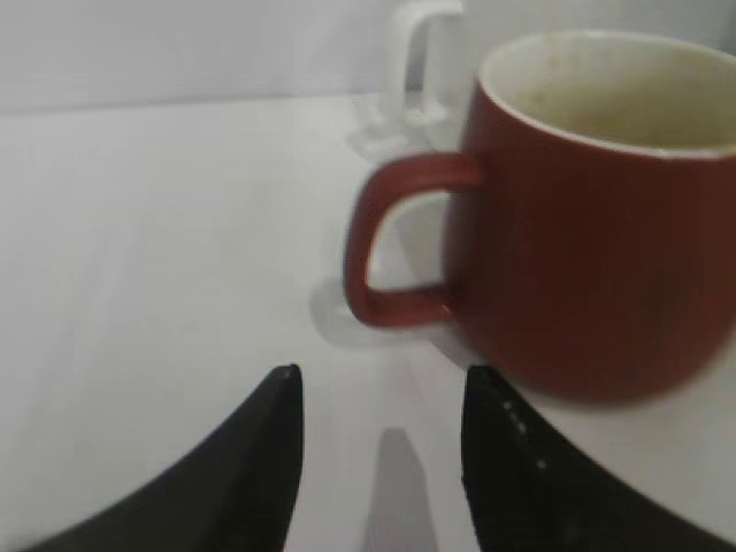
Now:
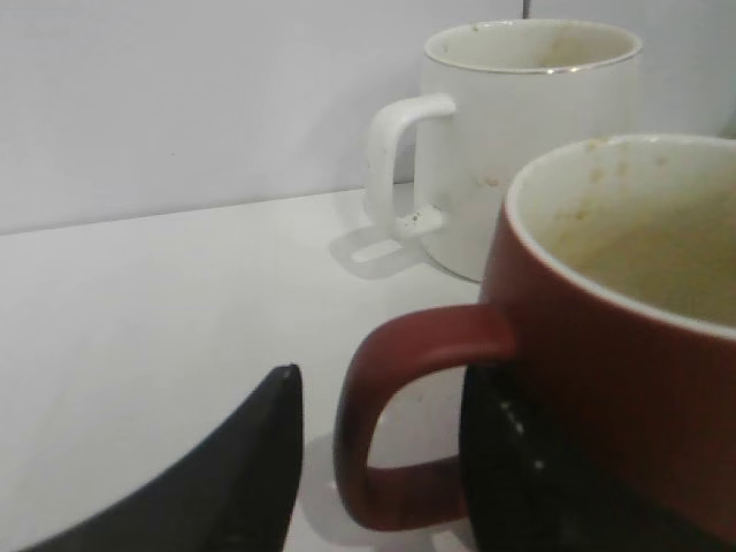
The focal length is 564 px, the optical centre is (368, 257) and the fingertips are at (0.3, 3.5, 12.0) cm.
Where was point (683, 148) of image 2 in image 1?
[621, 44]
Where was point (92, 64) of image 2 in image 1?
out of view
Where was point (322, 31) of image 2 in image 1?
out of view
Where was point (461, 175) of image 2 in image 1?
[464, 71]
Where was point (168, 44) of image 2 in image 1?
out of view
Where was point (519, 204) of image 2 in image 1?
[490, 76]
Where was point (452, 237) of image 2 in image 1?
[452, 129]
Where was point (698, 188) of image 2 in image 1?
[636, 76]
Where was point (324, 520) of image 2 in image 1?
[334, 332]
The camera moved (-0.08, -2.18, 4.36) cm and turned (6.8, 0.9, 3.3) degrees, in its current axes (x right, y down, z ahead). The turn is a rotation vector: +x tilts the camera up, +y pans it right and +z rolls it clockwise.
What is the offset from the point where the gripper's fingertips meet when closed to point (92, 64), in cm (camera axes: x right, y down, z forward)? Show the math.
Match in image 1: out of view, so can't triangulate
Depth ≈ 25.5 cm
Right of the camera ≈ -12.3 cm
Down from the camera ≈ -8.6 cm
From the fingertips = (right, down, depth) - fingertips = (-12.3, -8.6, 25.5) - (0.3, 3.5, 12.0) = (-12.6, -12.1, 13.5) cm
Between the fingers? no
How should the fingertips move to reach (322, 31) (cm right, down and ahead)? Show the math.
Match in image 1: out of view, so can't triangulate
Depth ≈ 26.6 cm
Right of the camera ≈ -2.1 cm
Down from the camera ≈ -10.5 cm
From the fingertips = (right, down, depth) - fingertips = (-2.1, -10.5, 26.6) - (0.3, 3.5, 12.0) = (-2.4, -14.0, 14.6) cm
Between the fingers? no
